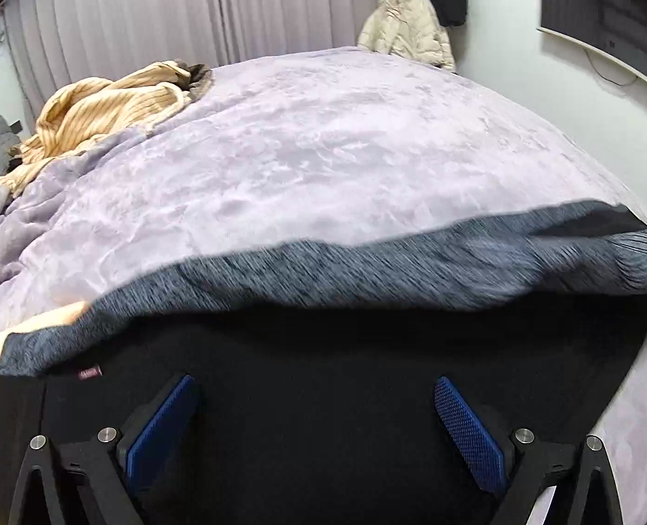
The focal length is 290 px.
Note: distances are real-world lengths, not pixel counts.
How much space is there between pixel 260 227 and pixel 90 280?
18.0 cm

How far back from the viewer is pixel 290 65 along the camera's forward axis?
31.10 inches

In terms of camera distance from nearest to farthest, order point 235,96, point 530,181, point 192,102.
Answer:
point 530,181 → point 235,96 → point 192,102

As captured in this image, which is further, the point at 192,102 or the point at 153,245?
the point at 192,102

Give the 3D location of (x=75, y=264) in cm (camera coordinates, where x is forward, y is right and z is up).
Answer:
(22.9, -27.4, 0.7)

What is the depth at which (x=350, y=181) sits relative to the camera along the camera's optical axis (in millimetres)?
271

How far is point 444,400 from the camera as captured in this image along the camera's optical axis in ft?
0.32

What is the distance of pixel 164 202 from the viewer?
285 millimetres

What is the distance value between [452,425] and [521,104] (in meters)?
1.66

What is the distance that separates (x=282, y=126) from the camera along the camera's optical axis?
0.37m

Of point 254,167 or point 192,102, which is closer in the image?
point 254,167

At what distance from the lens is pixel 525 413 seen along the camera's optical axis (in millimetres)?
113

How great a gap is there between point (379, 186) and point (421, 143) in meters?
0.12

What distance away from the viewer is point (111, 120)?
52.6cm

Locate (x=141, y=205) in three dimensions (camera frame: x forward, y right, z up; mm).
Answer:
(286, -214, 74)

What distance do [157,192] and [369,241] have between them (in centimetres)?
26.0

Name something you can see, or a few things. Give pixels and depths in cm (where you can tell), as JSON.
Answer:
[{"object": "yellow striped garment", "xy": [104, 110], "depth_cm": 50.6}, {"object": "lilac bed cover", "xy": [312, 152], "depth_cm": 31.4}, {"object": "grey patterned band", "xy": [359, 272]}, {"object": "screen", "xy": [613, 32]}, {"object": "beige jacket", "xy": [405, 36]}]

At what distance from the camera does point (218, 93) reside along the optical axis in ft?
2.19
